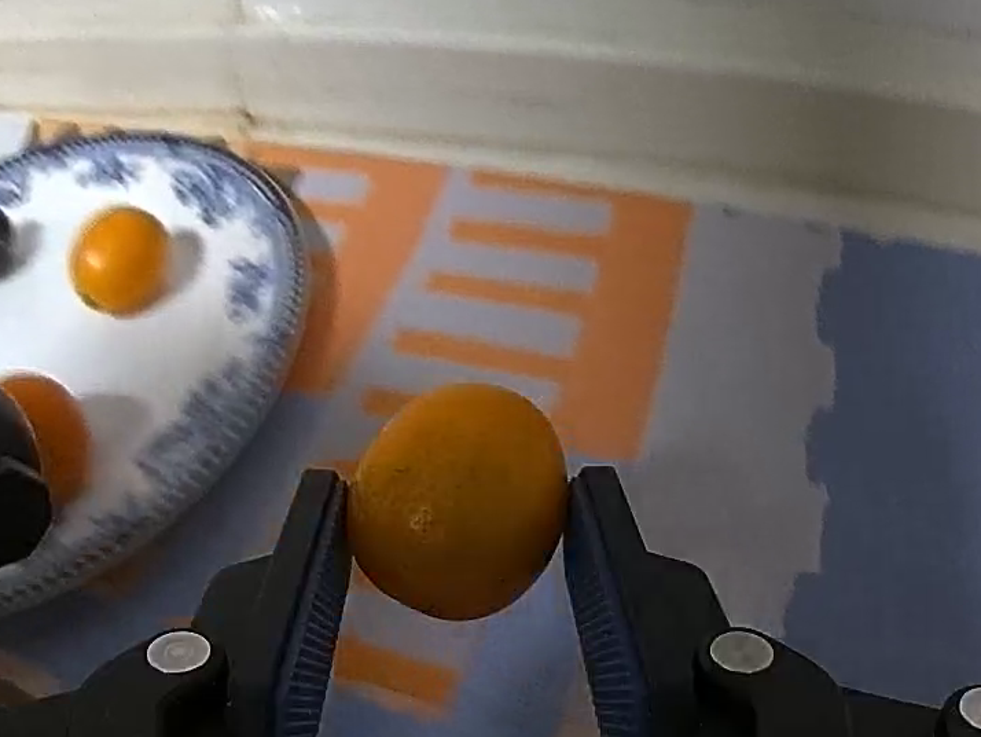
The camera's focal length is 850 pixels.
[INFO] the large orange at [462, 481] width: 1.1 inches.
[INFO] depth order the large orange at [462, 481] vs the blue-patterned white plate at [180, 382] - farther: The blue-patterned white plate.
